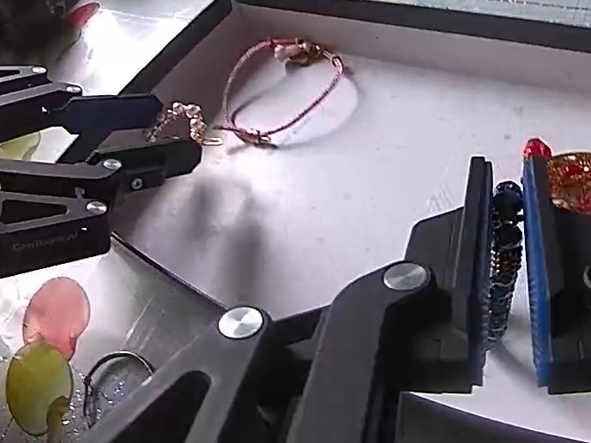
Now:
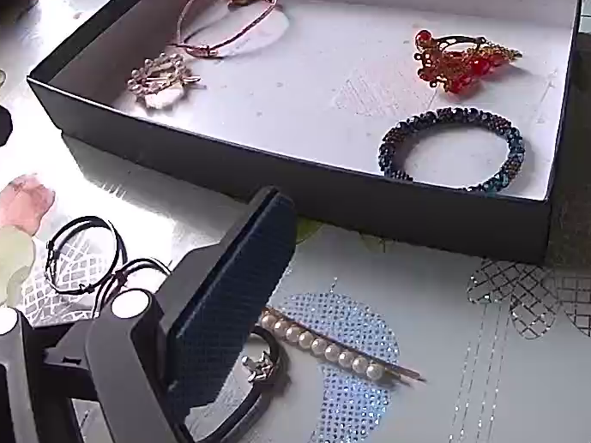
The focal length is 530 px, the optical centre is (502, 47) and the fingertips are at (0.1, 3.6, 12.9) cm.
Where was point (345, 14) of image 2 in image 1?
[429, 88]
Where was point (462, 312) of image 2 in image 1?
out of view
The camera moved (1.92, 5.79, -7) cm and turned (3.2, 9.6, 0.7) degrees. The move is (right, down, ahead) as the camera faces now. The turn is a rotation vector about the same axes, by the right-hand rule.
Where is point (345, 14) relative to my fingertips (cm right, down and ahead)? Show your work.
Match in image 1: (429, 88)
Lens distortion: small
With the camera's turn undone = (429, 88) rotated by (-3.2, -9.6, -0.7) degrees = (335, 122)
Disparity in y = 122 - 14 = 108 px
Pixels from centre = 122 - 47 = 75 px
Depth = (focal length * move down - pixels from centre * move ahead) / disparity = (530 * 5.79 - 75 * (-7)) / 108 = (3068.7 - (-525)) / 108 = 3593.7 / 108 = 33.3 cm
Right of the camera ≈ -10.2 cm
Down from the camera ≈ -2.1 cm
From the fingertips = (right, down, depth) - fingertips = (-10.2, -2.1, 33.3) - (0.1, 3.6, 12.9) = (-10.3, -5.7, 20.4) cm
Is that point where the fingertips would close? no
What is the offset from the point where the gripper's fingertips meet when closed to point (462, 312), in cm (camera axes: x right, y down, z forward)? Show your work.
Match in image 1: out of view, so can't triangulate
Depth ≈ 17.5 cm
Right of the camera ≈ -1.4 cm
Down from the camera ≈ 9.6 cm
From the fingertips = (right, down, depth) - fingertips = (-1.4, 9.6, 17.5) - (0.1, 3.6, 12.9) = (-1.5, 6.0, 4.6) cm
Is that point where the fingertips would close? no
